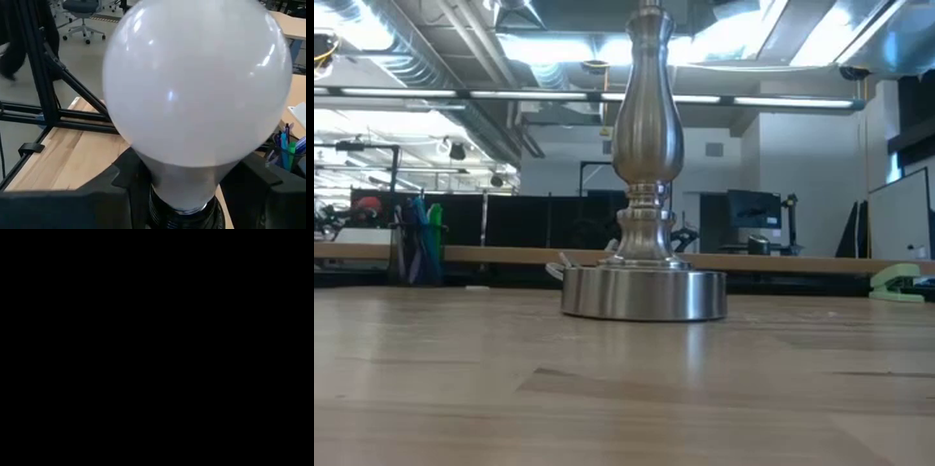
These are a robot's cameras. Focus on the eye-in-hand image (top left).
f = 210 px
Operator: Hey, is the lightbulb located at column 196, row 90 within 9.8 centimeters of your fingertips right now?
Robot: yep
